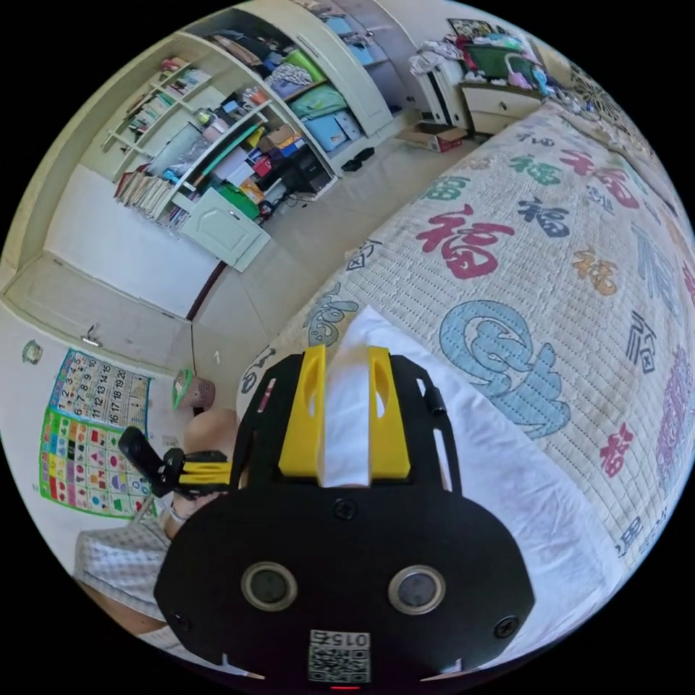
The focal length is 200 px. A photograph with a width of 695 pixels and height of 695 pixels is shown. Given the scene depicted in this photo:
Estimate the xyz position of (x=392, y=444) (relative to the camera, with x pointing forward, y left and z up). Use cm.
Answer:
(6.6, -1.5, -3.2)

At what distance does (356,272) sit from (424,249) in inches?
3.57

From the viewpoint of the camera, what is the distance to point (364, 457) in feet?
0.564

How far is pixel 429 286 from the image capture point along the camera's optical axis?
0.656 ft

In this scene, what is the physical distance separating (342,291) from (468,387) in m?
0.181

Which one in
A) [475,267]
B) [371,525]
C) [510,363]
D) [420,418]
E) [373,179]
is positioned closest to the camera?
[371,525]

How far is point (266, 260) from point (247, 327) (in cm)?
53.7

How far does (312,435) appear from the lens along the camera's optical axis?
68 mm

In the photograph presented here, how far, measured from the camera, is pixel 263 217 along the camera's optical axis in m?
1.616

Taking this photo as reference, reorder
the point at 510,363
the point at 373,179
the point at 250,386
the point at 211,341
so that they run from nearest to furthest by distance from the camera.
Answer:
the point at 510,363, the point at 250,386, the point at 373,179, the point at 211,341

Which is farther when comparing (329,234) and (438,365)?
(329,234)

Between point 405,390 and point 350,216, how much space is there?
4.112ft

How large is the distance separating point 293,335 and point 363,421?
5.77 inches

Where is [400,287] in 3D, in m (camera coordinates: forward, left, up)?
(0.215, -0.059, 0.070)

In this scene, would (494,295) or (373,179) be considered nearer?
(494,295)

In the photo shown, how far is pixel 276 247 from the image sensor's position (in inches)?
52.40

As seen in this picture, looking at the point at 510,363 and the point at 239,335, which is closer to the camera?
the point at 510,363

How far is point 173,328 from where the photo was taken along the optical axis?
159.2cm

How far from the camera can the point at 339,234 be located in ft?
3.391

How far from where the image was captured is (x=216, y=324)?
145.2 centimetres

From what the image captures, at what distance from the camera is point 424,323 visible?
19.2 cm

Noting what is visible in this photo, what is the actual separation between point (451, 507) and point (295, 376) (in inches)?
3.14

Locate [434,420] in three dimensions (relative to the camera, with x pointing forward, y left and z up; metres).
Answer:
(0.073, -0.034, -0.027)
